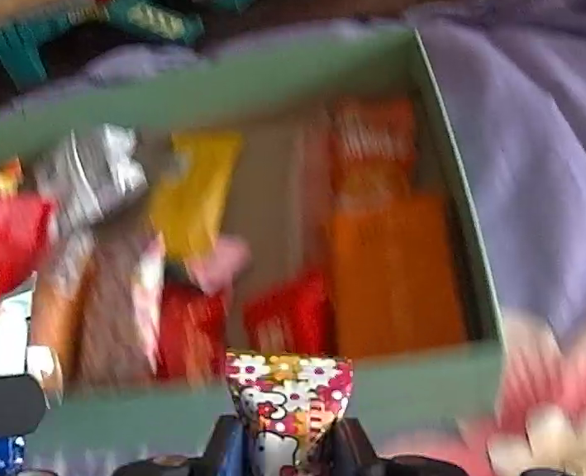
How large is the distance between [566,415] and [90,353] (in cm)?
23.3

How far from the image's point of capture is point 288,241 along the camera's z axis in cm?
34.4

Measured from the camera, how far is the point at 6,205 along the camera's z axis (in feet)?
1.207

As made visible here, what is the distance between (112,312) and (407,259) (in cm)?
14.8

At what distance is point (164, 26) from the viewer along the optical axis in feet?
1.727

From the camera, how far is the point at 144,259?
0.302 meters

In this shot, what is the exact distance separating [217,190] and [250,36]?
211 mm

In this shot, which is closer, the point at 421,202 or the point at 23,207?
the point at 421,202

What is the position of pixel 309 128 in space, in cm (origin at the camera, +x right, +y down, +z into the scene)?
(1.1, -7.0, 39.0)

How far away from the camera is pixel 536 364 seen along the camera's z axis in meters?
0.261

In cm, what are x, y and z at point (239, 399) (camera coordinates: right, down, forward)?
(-1.3, 3.9, 14.6)

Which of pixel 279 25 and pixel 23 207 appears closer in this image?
pixel 23 207

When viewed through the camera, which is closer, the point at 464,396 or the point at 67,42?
the point at 464,396

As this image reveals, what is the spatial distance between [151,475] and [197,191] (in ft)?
0.919

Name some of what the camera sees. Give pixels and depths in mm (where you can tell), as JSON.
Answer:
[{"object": "box", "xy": [464, 226]}, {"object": "flowered candy", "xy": [288, 441], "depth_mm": 136}]

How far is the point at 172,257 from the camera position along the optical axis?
32.1 centimetres

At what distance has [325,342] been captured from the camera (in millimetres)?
271

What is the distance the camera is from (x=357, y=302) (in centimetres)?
27.5
